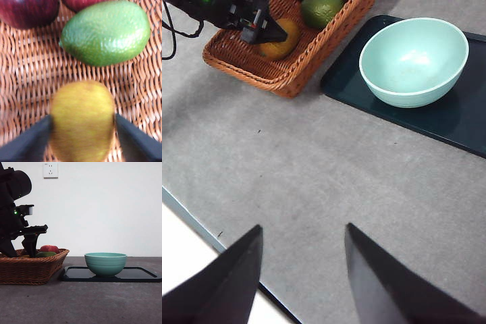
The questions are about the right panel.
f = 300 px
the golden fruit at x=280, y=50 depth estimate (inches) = 18
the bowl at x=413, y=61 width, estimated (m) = 0.12
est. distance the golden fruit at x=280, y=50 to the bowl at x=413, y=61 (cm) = 19
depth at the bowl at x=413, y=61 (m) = 0.41
